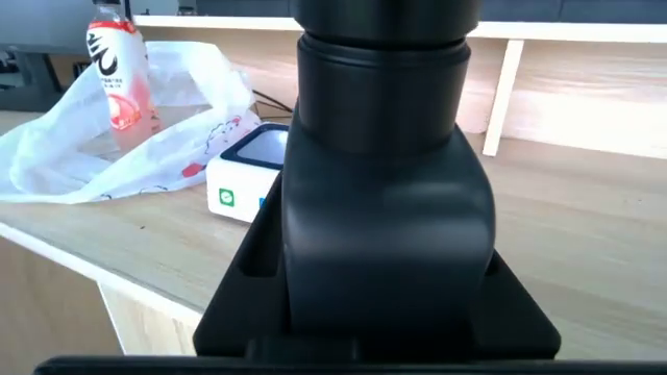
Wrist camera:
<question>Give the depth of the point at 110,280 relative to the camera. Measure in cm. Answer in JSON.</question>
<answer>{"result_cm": 27.5}</answer>
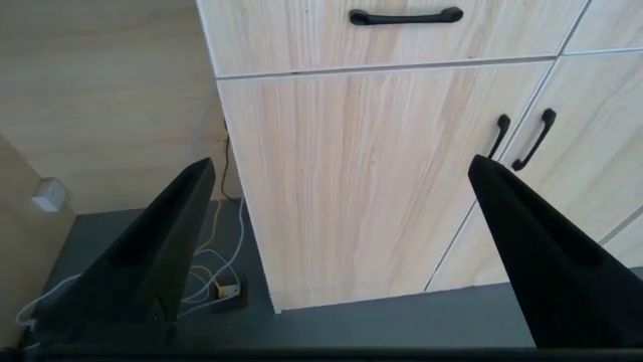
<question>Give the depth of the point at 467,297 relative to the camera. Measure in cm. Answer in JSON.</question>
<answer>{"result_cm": 107.5}</answer>
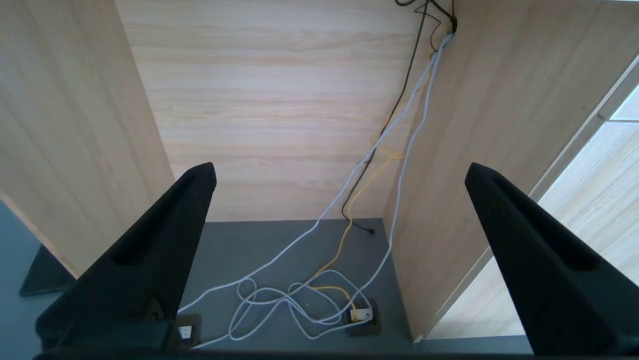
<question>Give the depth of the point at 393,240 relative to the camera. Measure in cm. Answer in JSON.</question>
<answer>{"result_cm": 118.4}</answer>
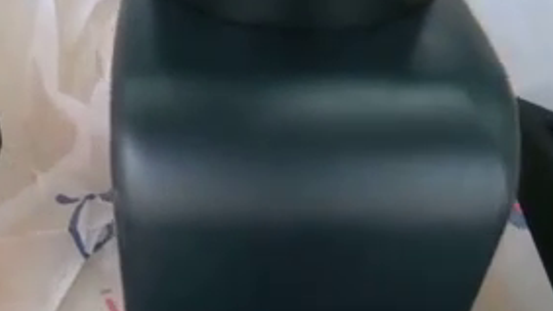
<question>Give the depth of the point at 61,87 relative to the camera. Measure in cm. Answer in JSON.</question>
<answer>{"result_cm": 18.7}</answer>
